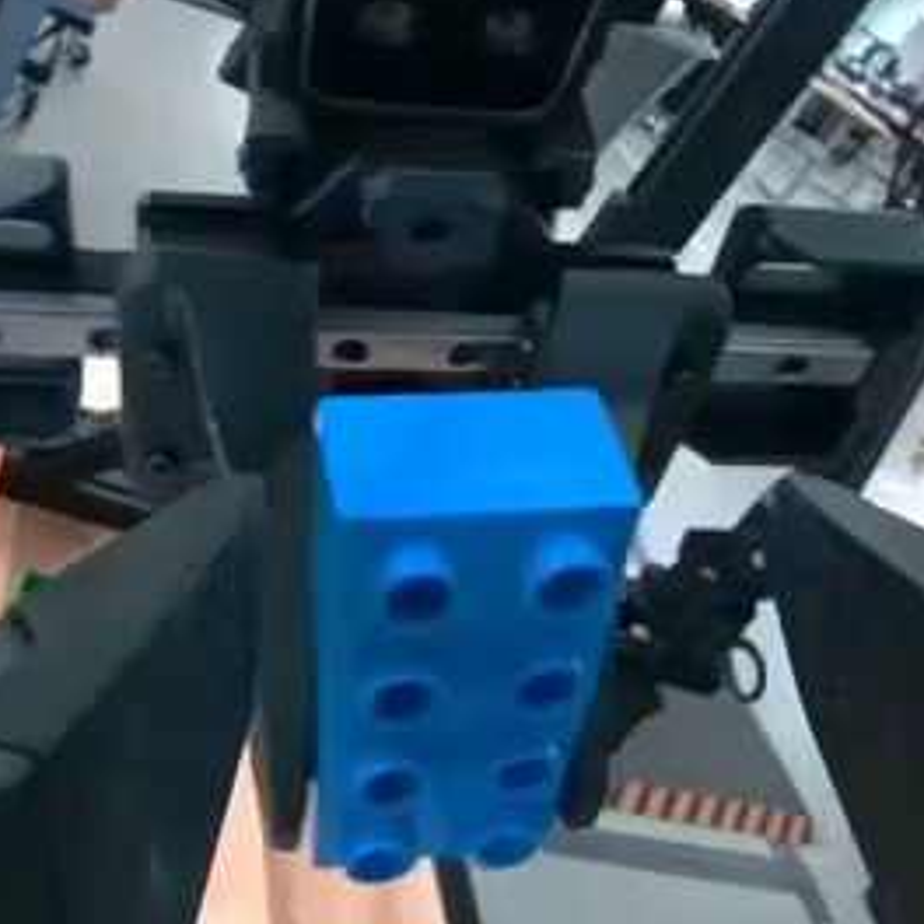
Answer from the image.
To grasp the blue block at [481, 495], the gripper must open about 32 millimetres.
The blue block at [481, 495] lies at roughly 114 millimetres from the camera.
